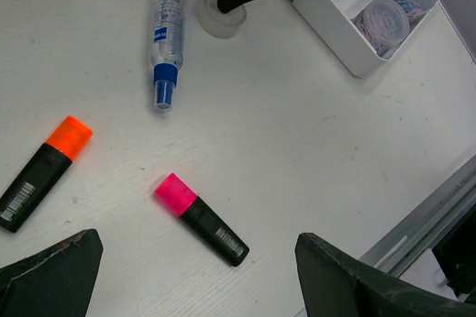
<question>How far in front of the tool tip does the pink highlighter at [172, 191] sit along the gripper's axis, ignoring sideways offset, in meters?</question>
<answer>Roughly 0.127 meters ahead of the tips.</answer>
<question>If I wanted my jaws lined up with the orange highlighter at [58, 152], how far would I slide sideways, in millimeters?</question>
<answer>119 millimeters left, roughly.</answer>
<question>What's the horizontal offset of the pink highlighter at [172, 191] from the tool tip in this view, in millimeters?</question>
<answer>28 millimeters left to line up with the pink highlighter at [172, 191].</answer>
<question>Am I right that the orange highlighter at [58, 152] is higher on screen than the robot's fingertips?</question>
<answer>Yes.</answer>
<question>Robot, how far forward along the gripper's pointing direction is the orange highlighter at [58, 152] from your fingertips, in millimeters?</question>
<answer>Close to 132 millimeters.</answer>
